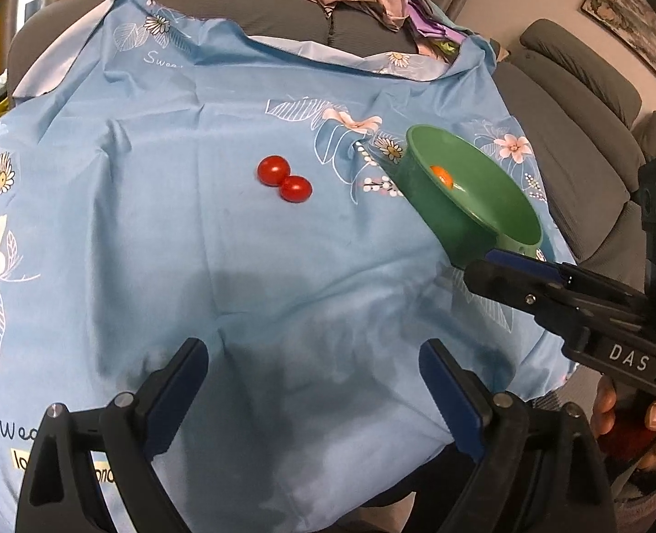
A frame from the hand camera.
Point (207, 49) sits 37.9cm from the camera.
Point (207, 49) lies at a distance from point (314, 184) of about 40.3cm.
Point (394, 90) is farther from the camera than point (245, 68) by 8.0cm.
The depth at point (302, 494) is 12.7cm.
